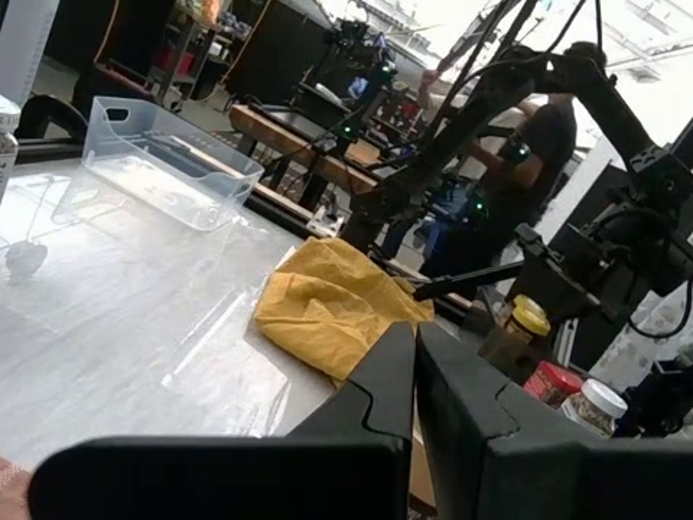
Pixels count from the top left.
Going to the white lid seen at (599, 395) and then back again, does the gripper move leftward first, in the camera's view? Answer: no
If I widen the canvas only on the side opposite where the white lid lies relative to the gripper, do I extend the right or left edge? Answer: left
